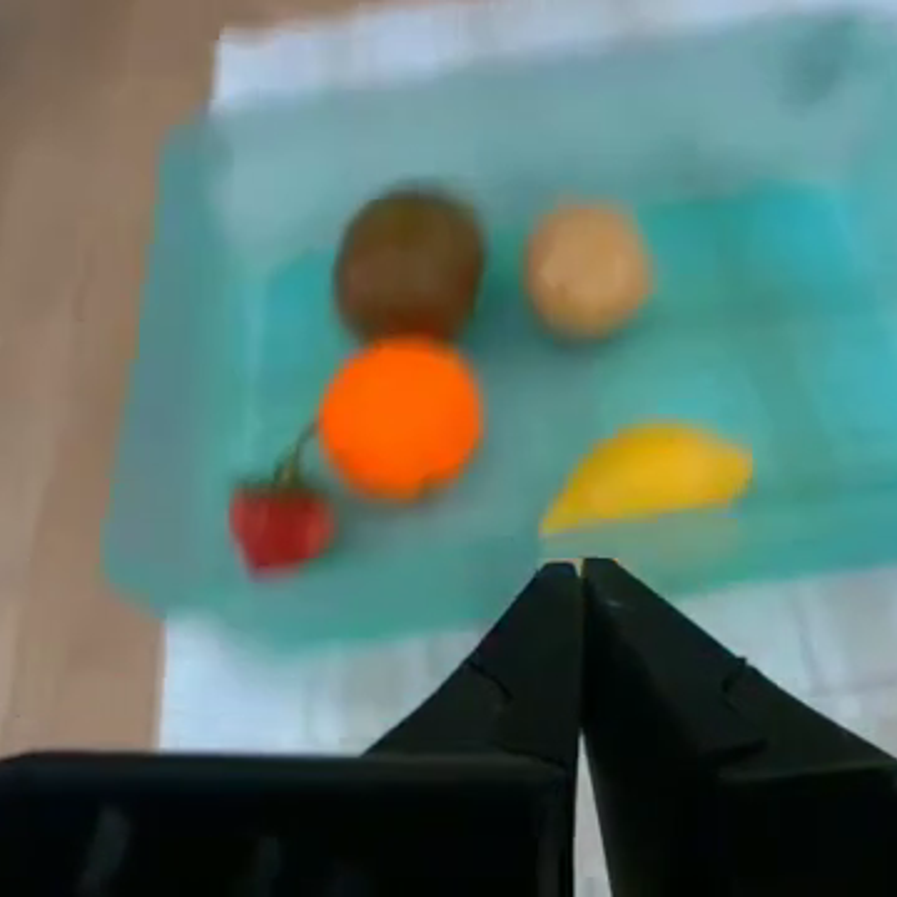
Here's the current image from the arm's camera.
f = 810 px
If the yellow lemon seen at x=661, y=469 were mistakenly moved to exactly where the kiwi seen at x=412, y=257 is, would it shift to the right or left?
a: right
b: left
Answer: b
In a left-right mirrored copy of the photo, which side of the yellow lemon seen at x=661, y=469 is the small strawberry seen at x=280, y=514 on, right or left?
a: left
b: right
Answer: b
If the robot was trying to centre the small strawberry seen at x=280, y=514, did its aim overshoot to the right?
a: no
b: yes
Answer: b
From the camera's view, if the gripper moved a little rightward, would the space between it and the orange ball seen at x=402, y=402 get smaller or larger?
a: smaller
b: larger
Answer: b
